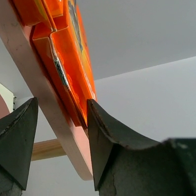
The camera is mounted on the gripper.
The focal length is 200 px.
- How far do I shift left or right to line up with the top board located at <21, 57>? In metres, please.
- 0.027 metres left
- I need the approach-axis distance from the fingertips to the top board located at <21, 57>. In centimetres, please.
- ~1.2 centimetres
